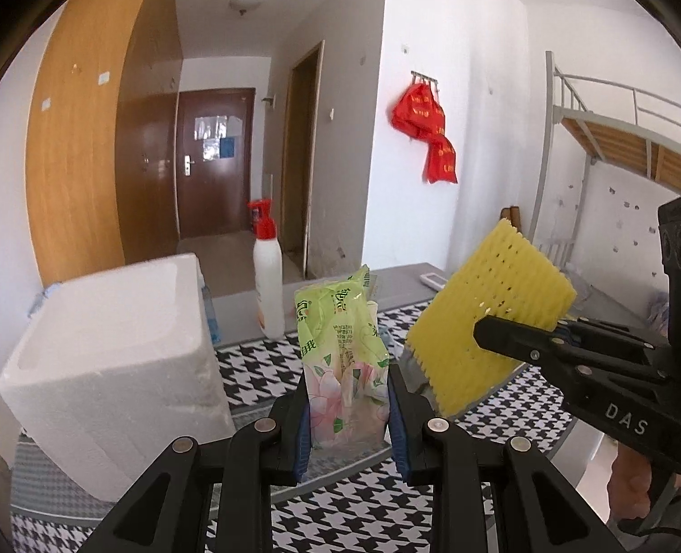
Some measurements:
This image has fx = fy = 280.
Prompt: So how far away from us is pixel (x=353, y=188) in this picture? Round it.
Response: 1.6m

Prompt: Compare the depth of pixel (x=504, y=115) and pixel (x=217, y=112). Which is farther?
Response: pixel (x=217, y=112)

Prompt: depth of pixel (x=235, y=116)
Round it.
Response: 3.0m

Prompt: Between pixel (x=234, y=419) and pixel (x=295, y=274), which is at greater depth?
Response: pixel (x=295, y=274)

Prompt: I'd like the distance from the camera to pixel (x=513, y=120). Round it.
Response: 1.7m

Prompt: Could you tell me how far apart pixel (x=235, y=116) and pixel (x=295, y=274) really are? Round it.
Response: 2.4m

Prompt: What's the spatial distance between pixel (x=504, y=115) and pixel (x=234, y=419)? Round it.
Response: 2.4m

